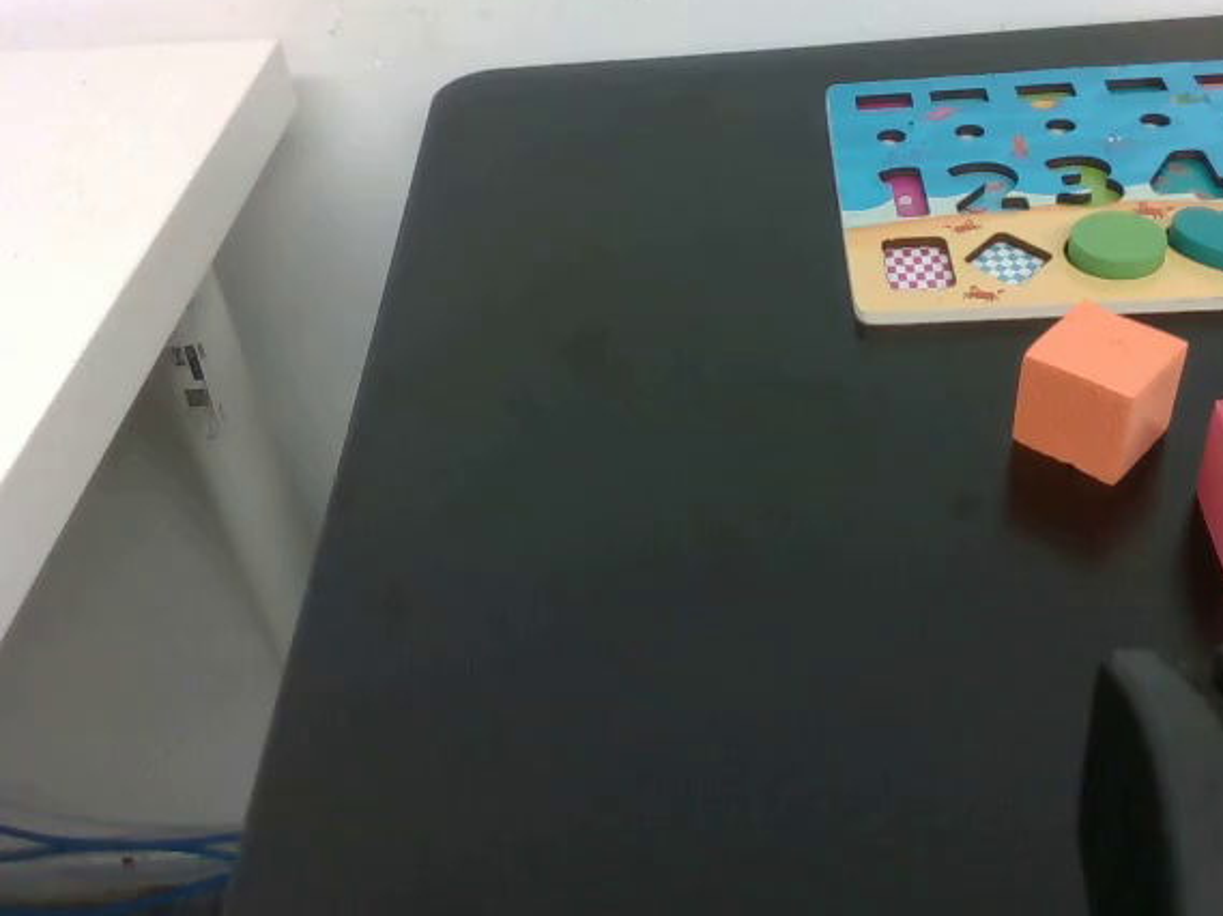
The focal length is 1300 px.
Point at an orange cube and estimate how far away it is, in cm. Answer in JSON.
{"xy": [1101, 377], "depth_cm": 38.3}
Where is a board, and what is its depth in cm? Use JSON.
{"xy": [968, 175], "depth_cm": 53.0}
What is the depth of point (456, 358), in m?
0.458
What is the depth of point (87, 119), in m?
0.581
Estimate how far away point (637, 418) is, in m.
0.428
